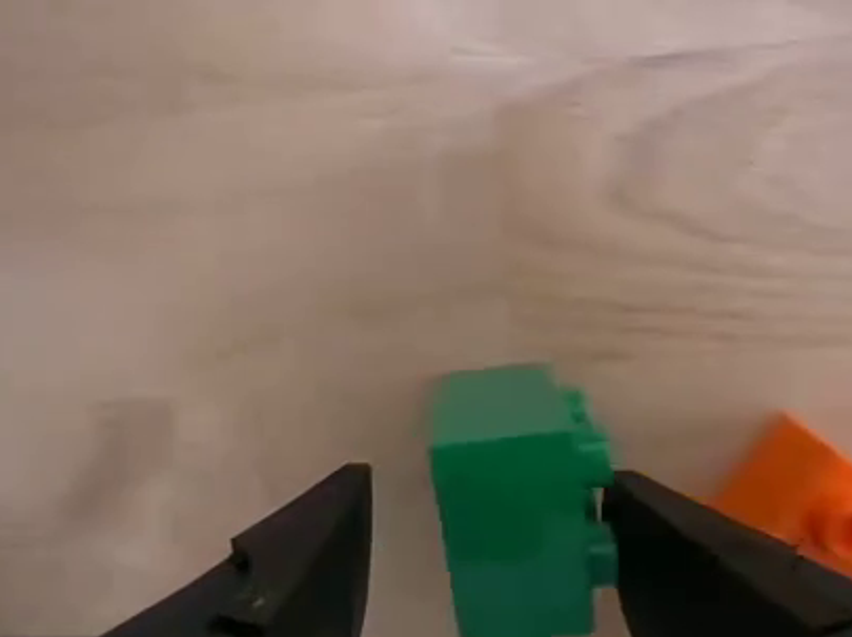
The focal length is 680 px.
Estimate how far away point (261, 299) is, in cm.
11.8
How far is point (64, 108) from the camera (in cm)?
10.9
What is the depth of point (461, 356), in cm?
12.0
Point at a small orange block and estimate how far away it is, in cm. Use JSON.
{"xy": [798, 495], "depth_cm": 11.1}
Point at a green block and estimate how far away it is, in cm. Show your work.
Position in the image: (522, 465)
Opposite edges: (440, 510), (593, 496)
Size in the image = sqrt((593 - 440)**2 + (510 - 496)**2) = 154 px
Real size ~ 2.1 cm
Distance from the camera = focal length * real size / size in the image = 680 * 2.1 / 154 = 9.3 cm
